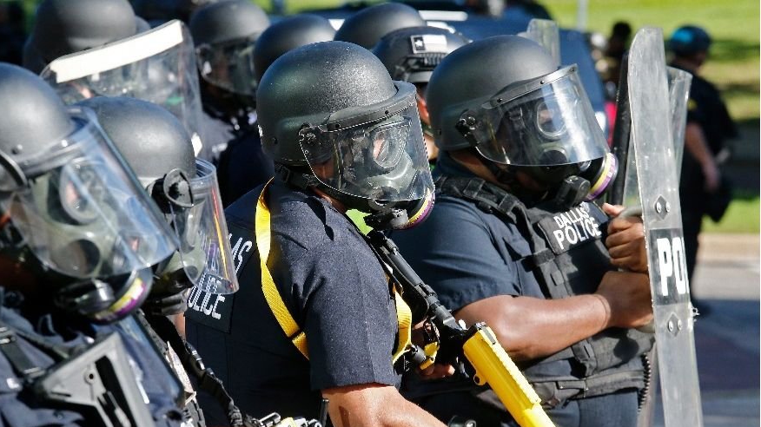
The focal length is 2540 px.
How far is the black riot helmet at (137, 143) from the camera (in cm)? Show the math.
Edge pixels: (79, 103), (195, 175)
True span ≈ 35.5 cm
Apparent span = √((195 - 79)² + (175 - 103)²) = 137 px
Distance = focal length × true span / apparent span = 2540 × 35.5 / 137 = 658.2 cm
